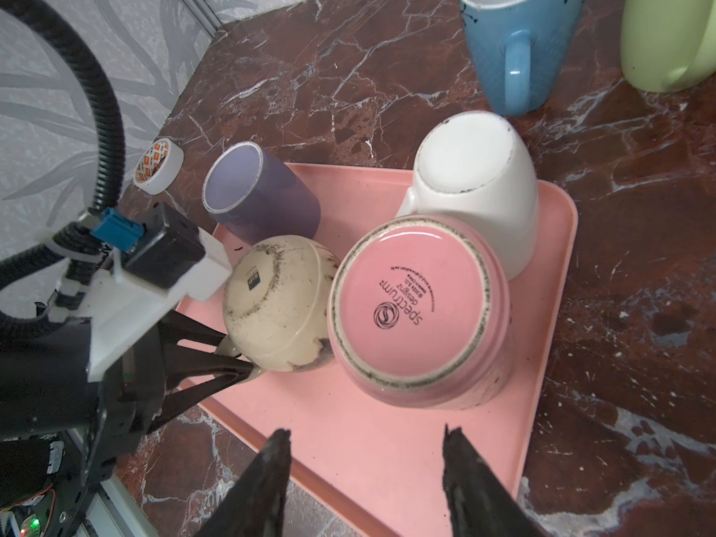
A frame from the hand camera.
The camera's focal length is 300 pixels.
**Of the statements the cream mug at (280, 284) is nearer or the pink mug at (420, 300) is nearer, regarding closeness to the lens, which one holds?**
The pink mug is nearer

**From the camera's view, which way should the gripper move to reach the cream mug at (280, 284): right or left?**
Left

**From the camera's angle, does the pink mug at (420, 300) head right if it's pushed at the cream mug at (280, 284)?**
No

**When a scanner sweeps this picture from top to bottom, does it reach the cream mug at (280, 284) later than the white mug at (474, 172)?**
Yes

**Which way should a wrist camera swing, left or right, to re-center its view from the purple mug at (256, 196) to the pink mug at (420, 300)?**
Right

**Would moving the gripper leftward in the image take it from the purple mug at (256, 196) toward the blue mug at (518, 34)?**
No

